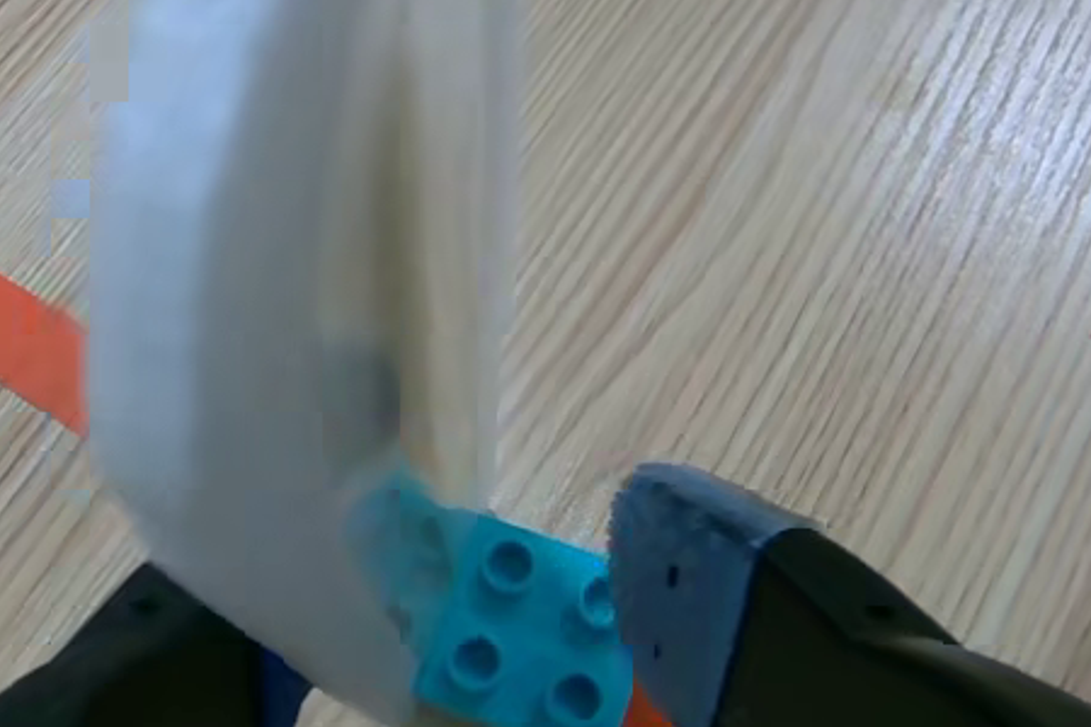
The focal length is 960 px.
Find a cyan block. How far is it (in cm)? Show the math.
Pixel: (505, 614)
Edges: (452, 713), (525, 528)
Apparent size = sqrt((525 - 452)^2 + (713 - 528)^2) = 199 px
Real size ≈ 3.1 cm
Distance from the camera = focal length * real size / apparent size = 960 * 3.1 / 199 = 15.0 cm
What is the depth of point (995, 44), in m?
0.20
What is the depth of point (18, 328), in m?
0.21
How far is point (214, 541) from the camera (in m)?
0.08
